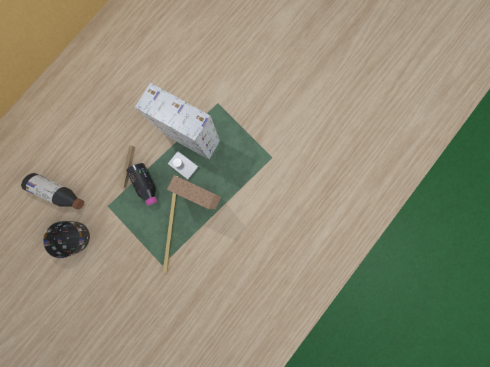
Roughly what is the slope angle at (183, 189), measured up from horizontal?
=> around 0°
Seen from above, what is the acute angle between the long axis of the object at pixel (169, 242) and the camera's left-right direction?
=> around 84°
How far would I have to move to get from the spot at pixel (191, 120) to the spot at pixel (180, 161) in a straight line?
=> around 0.207 m
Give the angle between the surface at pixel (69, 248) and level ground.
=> around 0°
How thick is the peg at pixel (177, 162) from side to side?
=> around 0.025 m
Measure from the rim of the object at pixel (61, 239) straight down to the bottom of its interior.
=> around 0.047 m
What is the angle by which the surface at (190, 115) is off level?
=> around 0°
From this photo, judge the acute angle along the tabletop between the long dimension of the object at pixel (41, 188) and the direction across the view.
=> around 24°
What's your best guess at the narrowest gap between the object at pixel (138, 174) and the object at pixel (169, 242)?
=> around 0.040 m
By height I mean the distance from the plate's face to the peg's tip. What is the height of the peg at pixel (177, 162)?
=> around 0.020 m
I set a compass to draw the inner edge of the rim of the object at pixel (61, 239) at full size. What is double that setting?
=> around 0.099 m
